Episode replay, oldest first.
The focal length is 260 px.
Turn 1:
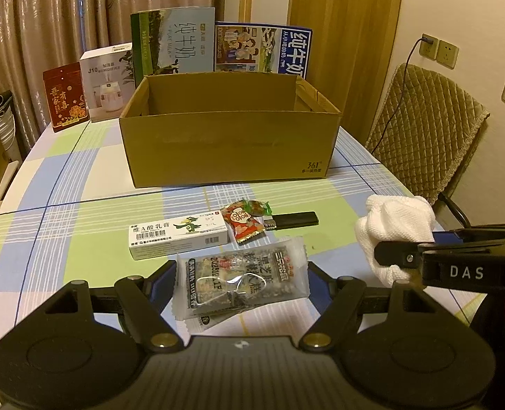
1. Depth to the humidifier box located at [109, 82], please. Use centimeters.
about 51.6 centimetres
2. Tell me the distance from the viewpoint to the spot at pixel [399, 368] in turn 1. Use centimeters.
about 4.5 centimetres
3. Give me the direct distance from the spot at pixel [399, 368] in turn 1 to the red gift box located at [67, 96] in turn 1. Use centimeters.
about 74.3 centimetres
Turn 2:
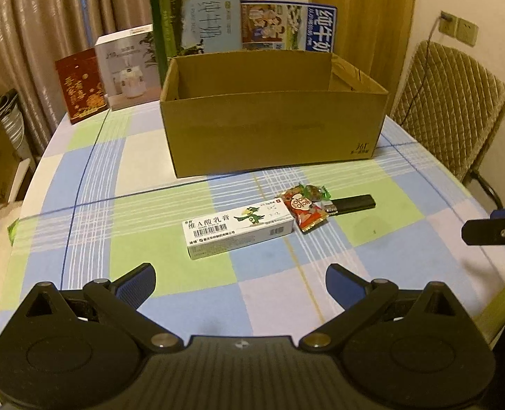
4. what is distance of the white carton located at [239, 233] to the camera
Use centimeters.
about 28.8 centimetres
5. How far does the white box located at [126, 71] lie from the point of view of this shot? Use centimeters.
about 49.0 centimetres
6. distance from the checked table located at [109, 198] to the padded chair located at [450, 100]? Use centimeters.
about 103.1 centimetres
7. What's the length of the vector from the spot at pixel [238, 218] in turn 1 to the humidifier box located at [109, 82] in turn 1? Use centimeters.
about 48.6 centimetres
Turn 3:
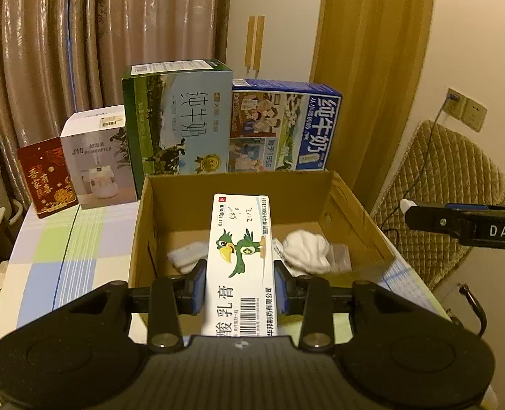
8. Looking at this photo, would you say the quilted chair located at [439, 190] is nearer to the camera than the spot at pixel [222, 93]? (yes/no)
no
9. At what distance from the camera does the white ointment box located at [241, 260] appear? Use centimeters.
about 14.5 centimetres
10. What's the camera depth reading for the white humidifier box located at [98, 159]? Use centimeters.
about 43.3 centimetres
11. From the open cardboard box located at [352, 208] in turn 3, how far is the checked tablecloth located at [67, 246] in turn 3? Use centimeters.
about 52.9 centimetres
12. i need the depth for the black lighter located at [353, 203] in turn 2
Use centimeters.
about 34.7 centimetres
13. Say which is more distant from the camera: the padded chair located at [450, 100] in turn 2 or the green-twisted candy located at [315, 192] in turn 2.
the padded chair
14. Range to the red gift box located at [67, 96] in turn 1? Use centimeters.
about 49.4 centimetres
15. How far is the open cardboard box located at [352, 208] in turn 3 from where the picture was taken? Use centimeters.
about 41.2 centimetres
